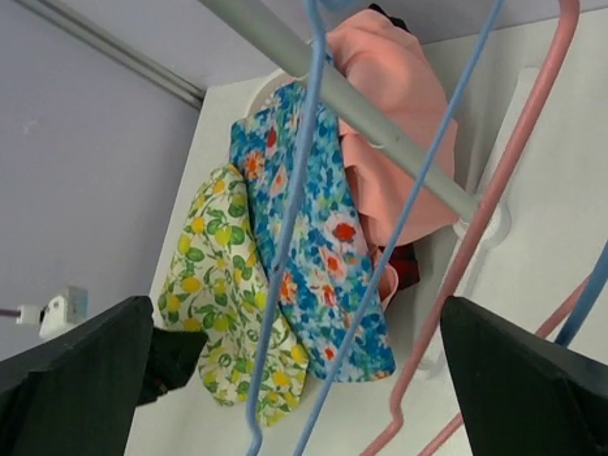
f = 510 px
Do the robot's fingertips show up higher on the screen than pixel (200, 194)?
No

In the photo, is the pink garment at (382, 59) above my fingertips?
Yes

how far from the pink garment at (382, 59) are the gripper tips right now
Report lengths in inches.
About 16.9 in

